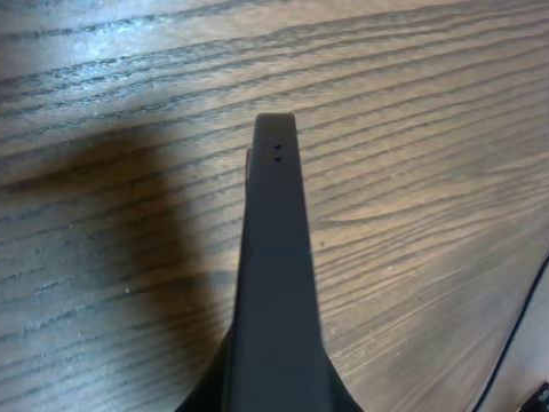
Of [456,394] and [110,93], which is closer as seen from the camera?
[110,93]

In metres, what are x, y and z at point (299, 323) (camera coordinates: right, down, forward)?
(0.004, 0.020, 0.062)

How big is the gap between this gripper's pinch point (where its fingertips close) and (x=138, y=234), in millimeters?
59

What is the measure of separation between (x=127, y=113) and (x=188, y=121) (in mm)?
19

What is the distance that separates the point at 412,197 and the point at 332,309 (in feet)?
0.25

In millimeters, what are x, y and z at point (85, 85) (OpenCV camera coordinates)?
(-52, -33, 103)

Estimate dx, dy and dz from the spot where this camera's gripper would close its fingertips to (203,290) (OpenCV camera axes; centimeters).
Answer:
(-2.8, -0.1, 5.0)

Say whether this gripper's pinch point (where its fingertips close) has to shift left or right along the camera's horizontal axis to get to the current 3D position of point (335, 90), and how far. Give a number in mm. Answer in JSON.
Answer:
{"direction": "right", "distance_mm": 25}

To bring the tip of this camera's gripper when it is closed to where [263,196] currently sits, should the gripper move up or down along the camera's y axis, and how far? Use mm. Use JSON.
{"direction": "up", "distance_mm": 36}

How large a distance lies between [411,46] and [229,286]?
0.444 ft

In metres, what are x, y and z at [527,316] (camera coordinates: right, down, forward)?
(0.272, 0.118, 0.391)

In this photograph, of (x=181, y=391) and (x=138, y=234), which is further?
(x=181, y=391)

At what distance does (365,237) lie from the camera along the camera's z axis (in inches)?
7.56

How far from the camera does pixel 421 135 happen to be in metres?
0.19

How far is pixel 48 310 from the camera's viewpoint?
0.377 ft

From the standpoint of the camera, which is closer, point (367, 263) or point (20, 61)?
point (20, 61)

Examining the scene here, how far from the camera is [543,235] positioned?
345 millimetres

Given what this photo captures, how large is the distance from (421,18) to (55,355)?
0.20 m

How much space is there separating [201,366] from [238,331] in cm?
10.9

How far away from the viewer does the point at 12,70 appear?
3.66 inches

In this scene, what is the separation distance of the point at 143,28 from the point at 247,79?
3.7 centimetres

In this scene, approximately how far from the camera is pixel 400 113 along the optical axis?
0.18m

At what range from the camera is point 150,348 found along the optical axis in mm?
139

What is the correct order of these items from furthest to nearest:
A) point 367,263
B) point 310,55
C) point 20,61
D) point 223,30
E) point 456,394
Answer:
point 456,394 → point 367,263 → point 310,55 → point 223,30 → point 20,61

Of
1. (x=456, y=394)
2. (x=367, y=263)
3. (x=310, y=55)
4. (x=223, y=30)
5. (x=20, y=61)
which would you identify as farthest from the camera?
(x=456, y=394)

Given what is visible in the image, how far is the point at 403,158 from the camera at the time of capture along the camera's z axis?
0.625 feet

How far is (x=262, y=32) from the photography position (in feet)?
0.42
